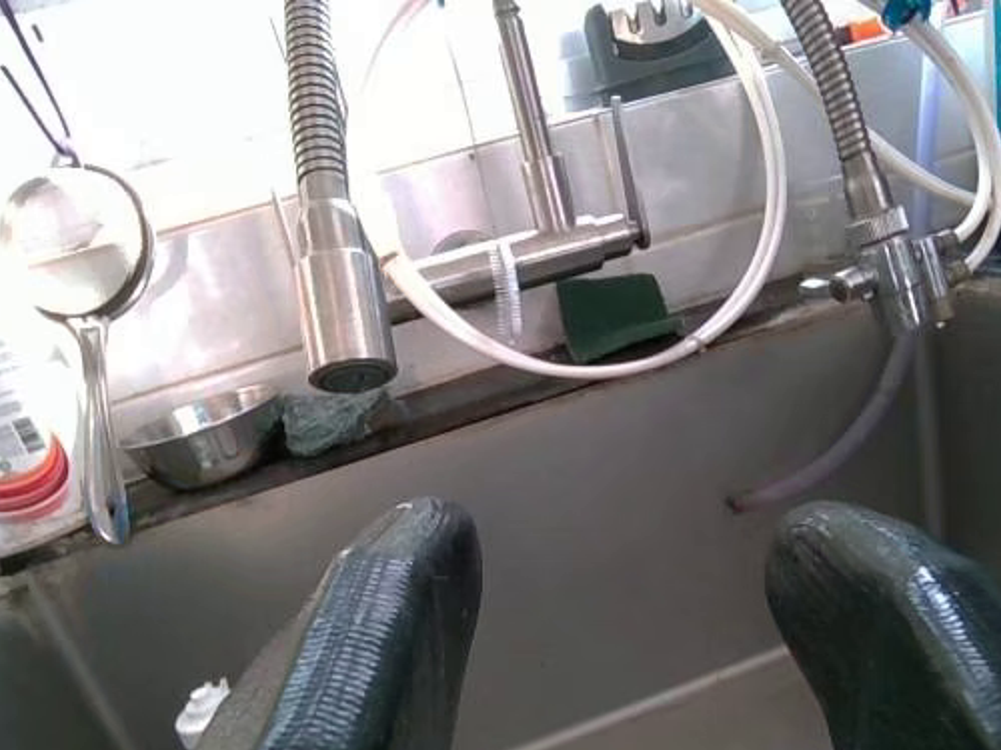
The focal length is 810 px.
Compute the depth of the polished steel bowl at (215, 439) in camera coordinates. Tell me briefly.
41.0 centimetres, roughly.
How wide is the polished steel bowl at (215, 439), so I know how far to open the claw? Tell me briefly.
About 7.3 centimetres.
